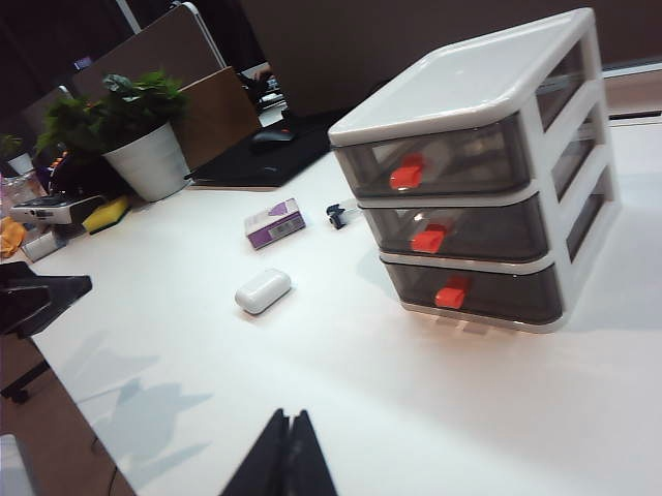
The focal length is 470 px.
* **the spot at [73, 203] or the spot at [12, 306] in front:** The spot at [12, 306].
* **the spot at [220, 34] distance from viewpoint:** 124.2 cm.
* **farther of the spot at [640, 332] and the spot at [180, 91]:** The spot at [180, 91].
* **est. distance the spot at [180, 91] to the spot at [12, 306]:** 86.9 cm.
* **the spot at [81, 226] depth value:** 104.0 cm.
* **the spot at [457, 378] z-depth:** 30.7 cm.
